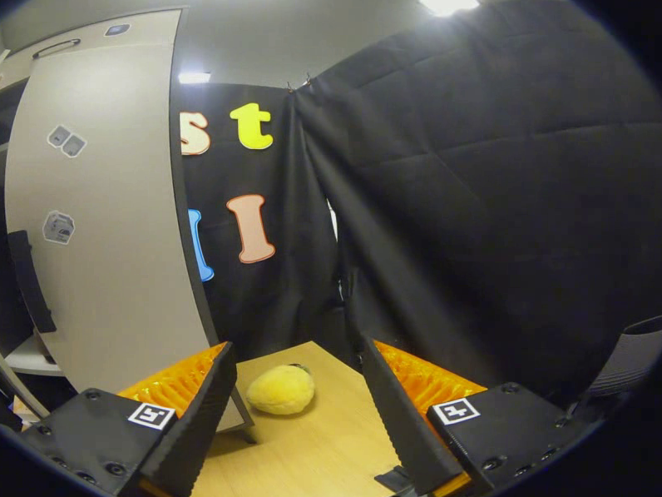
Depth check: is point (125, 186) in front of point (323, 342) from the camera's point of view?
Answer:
Yes
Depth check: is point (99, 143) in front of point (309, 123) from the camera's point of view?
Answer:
Yes
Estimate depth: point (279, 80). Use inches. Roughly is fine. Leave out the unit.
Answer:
48
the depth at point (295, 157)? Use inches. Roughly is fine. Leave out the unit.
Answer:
47
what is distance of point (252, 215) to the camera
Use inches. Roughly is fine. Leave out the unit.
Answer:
42
